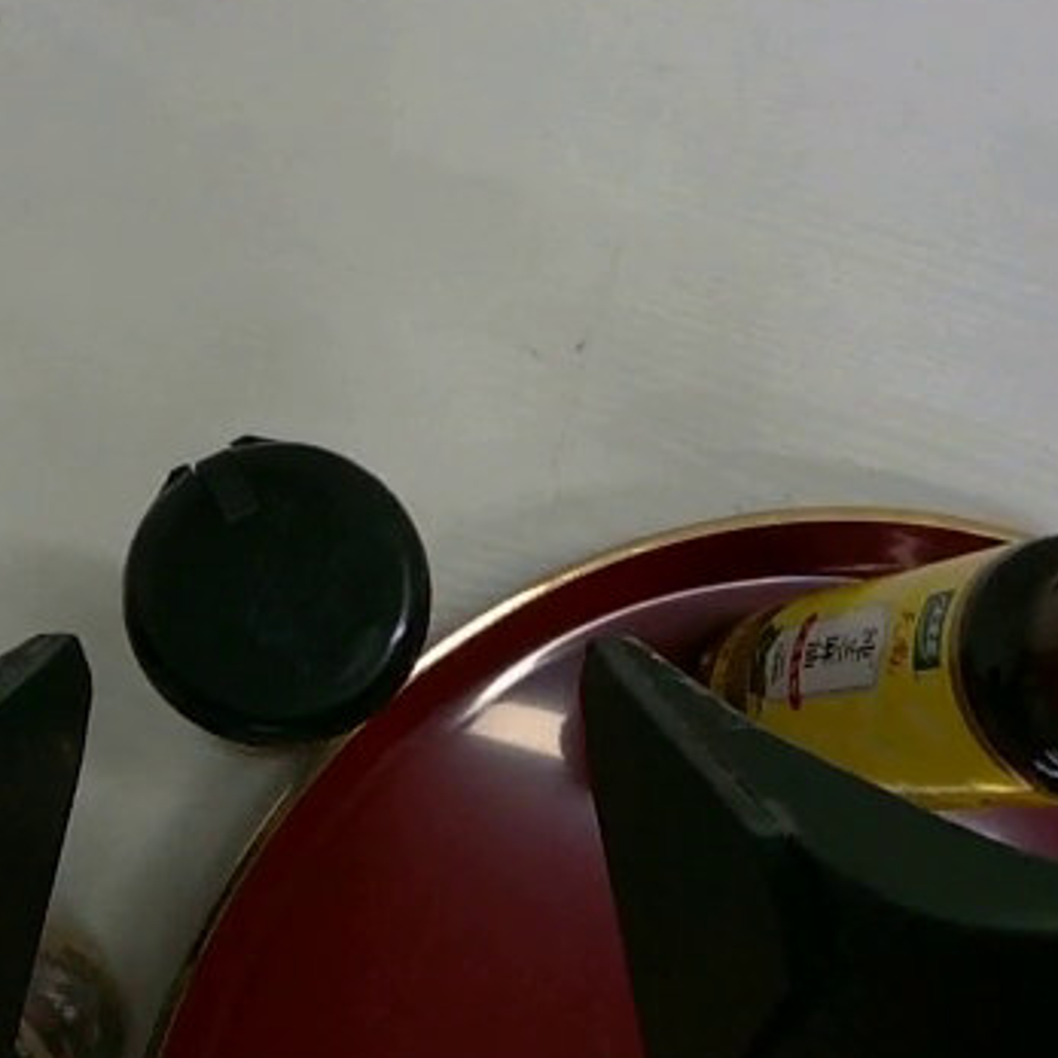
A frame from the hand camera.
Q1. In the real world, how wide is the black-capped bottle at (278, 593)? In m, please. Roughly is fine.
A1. About 0.04 metres.

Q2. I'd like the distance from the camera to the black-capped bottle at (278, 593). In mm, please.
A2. About 156 millimetres.

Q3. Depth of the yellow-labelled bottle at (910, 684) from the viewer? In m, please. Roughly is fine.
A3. About 0.17 metres.

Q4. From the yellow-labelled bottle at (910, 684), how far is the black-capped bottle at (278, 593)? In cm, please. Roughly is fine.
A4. About 9 centimetres.

